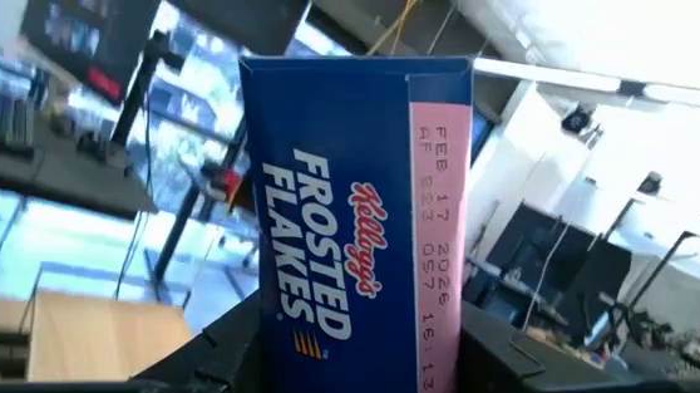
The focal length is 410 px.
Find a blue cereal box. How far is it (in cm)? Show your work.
Pixel: (359, 121)
Edge pixels: (262, 248), (462, 248)
Size in pixels = 462 - 262 = 200 px
Real size ~ 3.5 cm
Depth = focal length * real size / size in pixels = 410 * 3.5 / 200 = 7.2 cm
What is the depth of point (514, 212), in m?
4.09
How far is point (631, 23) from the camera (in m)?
2.95
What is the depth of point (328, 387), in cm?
7.4
